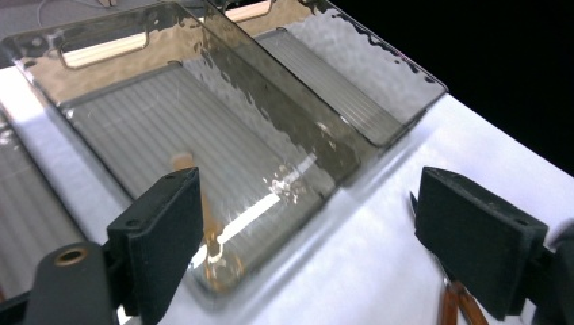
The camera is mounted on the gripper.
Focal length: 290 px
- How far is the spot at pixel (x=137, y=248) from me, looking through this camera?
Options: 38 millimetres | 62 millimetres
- 62 millimetres
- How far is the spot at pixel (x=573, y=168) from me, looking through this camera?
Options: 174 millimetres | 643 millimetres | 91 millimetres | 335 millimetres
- 643 millimetres
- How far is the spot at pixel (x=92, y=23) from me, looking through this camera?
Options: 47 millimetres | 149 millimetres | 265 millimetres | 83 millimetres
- 265 millimetres
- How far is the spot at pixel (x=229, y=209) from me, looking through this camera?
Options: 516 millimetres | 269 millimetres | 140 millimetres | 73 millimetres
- 269 millimetres
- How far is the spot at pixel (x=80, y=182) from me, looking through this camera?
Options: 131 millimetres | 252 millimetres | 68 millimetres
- 252 millimetres
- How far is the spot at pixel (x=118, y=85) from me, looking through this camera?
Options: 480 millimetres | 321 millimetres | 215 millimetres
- 321 millimetres
